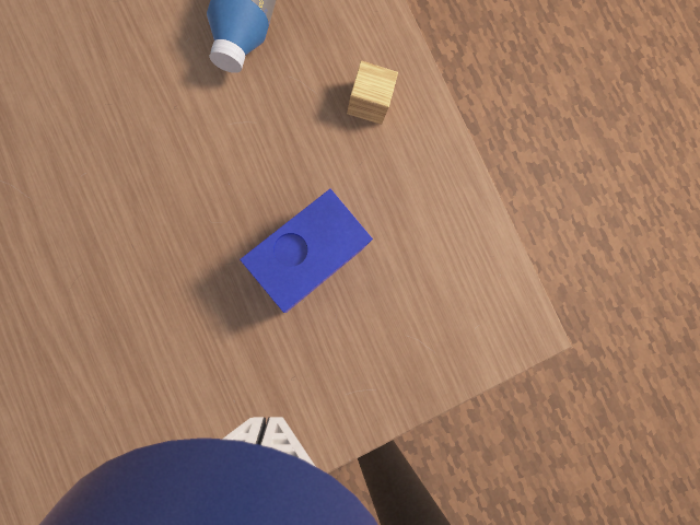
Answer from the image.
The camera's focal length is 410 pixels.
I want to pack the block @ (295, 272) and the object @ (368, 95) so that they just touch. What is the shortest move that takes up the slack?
98 mm
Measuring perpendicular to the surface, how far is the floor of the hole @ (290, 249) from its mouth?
6 mm
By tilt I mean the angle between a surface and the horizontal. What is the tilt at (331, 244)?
0 deg
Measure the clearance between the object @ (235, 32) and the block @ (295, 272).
148 mm
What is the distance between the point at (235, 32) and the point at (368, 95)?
132 mm
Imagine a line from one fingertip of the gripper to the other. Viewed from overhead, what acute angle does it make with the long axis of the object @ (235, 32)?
77 deg
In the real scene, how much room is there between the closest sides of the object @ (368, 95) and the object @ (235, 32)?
94 mm
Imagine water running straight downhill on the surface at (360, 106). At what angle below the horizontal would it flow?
90 deg
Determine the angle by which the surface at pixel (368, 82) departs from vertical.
90 deg
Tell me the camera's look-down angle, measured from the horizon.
81 deg
